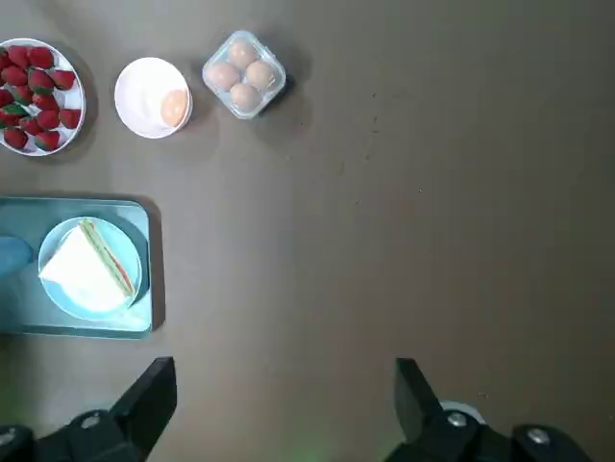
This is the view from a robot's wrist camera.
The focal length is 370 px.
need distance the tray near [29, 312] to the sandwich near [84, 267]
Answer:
Just about 19.0 cm.
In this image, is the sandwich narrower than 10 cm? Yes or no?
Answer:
No.
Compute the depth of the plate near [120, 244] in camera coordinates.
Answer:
I'd estimate 63.8 cm.
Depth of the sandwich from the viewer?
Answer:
It's roughly 60.5 cm from the lens.
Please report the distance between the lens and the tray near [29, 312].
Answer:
The depth is 68.1 cm.
